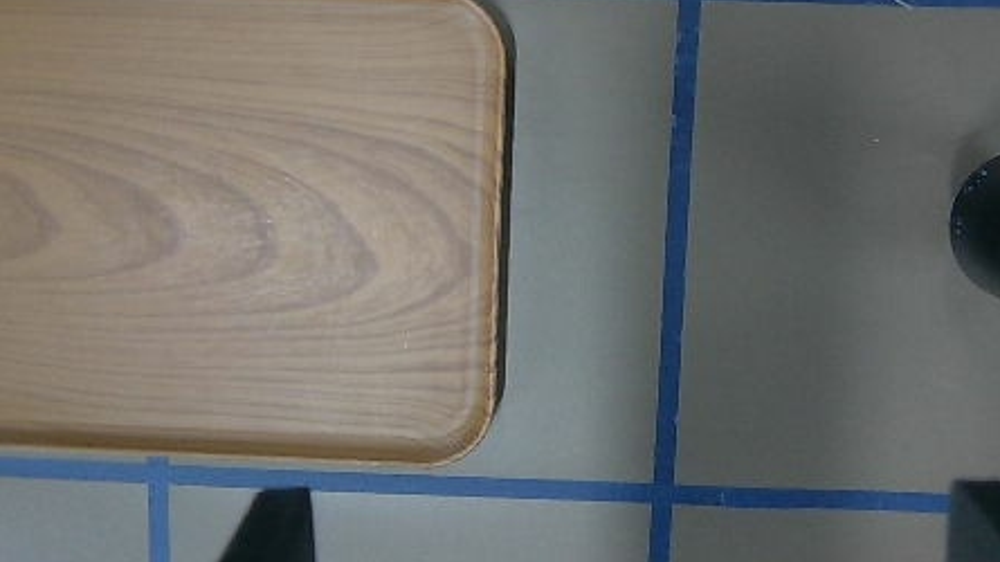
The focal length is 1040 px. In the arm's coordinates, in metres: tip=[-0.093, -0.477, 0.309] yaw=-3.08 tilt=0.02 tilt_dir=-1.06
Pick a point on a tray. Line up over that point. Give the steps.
Tray: pixel (144, 212)
Where the gripper would land: (582, 194)
Offset right in the picture ~ -0.206 m
Offset up in the picture ~ -0.004 m
Picture right, in the arm's axes = (cos(yaw), sin(yaw)) = (cos(-3.08), sin(-3.08)) = (-0.998, -0.062)
Picture up, in the arm's axes = (-sin(yaw), cos(yaw)) = (0.062, -0.998)
Move = offset right * picture right + offset up * picture up = -0.206 * (-0.998, -0.062) + (-0.004) * (0.062, -0.998) = (0.205, 0.017) m
Goal = tip + move = (-0.093, -0.477) + (0.205, 0.017) = (0.112, -0.460) m
Distance to move = sqrt(0.205**2 + 0.017**2) = 0.206 m
Lined up before moving (within 0.02 m)? 0.206 >= 0.02, so no
